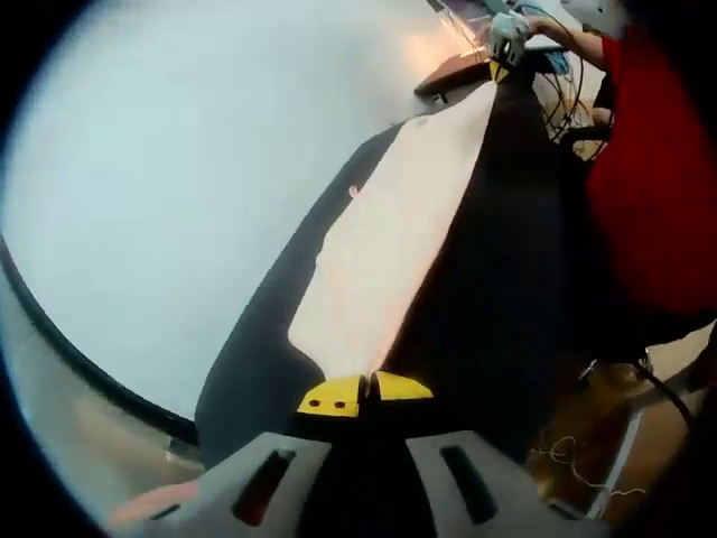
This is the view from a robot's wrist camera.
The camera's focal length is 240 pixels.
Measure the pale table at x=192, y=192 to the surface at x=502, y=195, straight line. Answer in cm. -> About 71.4 centimeters
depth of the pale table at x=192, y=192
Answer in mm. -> About 510 millimeters
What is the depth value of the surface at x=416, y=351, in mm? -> About 216 millimeters
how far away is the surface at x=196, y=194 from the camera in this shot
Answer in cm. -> About 52.0 centimeters
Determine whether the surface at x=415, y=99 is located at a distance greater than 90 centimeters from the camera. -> Yes
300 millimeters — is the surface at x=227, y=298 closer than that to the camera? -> No
